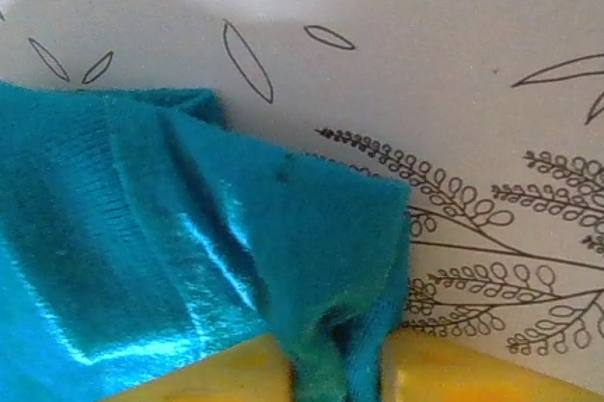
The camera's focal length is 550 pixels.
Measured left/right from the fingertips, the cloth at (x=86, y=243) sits 3.8 cm left.
